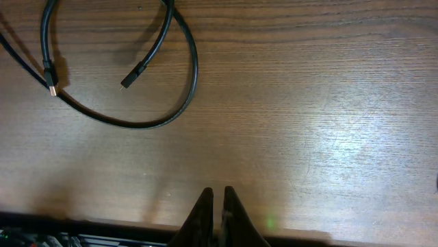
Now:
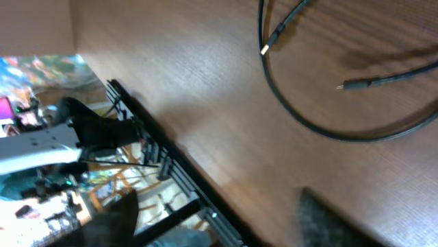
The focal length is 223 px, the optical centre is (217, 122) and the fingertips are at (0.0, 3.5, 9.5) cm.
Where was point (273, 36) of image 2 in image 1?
[47, 75]
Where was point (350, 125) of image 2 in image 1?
[165, 106]
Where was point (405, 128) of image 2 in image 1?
[192, 84]
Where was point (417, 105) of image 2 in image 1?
[184, 63]
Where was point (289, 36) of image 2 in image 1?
[64, 66]
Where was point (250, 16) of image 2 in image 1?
[15, 66]
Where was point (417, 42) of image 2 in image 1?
[145, 21]
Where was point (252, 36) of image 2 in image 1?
[36, 84]
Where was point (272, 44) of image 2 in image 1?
[54, 82]
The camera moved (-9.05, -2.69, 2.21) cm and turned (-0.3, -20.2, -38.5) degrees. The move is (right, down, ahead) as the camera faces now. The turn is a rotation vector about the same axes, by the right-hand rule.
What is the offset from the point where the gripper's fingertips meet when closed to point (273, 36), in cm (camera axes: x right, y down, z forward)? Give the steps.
In image 1: (47, 75)
Lens distortion: small
Without the rotation = (47, 75) rotated by (0.3, 20.2, 38.5) degrees = (197, 21)
Disparity in x = 197 − 273 = -76 px
Pixels from centre = 197 − 217 = -20 px
Depth = (focal length × move right − pixels from centre × move ahead) / disparity = (223 × (-9.05) − (-20) × 2.21) / (-76) = (-2018.15 − (-44.2)) / (-76) = -1973.95 / (-76) = 26.0 cm
Right of the camera = (x − centre x) × depth / focal length = (273 − 217) × 26.0 / 223 = 6.5 cm
Down from the camera = (y − centre y) × depth / focal length = (36 − 122) × 26.0 / 223 = -10.0 cm
Offset = (right, down, depth) − fingertips = (6.5, -10.0, 26.0) − (0.0, 3.5, 9.5) = (6.5, -13.5, 16.5) cm
Between the fingers? no
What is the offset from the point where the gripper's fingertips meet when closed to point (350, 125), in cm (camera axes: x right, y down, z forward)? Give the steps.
In image 1: (165, 106)
Lens distortion: small
Without the rotation = (165, 106) rotated by (0.3, 20.2, 38.5) degrees = (260, 102)
Disparity in x = 260 − 350 = -90 px
Pixels from centre = 260 − 217 = 43 px
Depth = (focal length × move right − pixels from centre × move ahead) / disparity = (223 × (-9.05) − 43 × 2.21) / (-90) = (-2018.15 − 95.03) / (-90) = -2113.18 / (-90) = 23.5 cm
Right of the camera = (x − centre x) × depth / focal length = (350 − 217) × 23.5 / 223 = 14.0 cm
Down from the camera = (y − centre y) × depth / focal length = (125 − 122) × 23.5 / 223 = 0.3 cm
Offset = (right, down, depth) − fingertips = (14.0, 0.3, 23.5) − (0.0, 3.5, 9.5) = (14.0, -3.2, 14.0) cm
Between the fingers? no
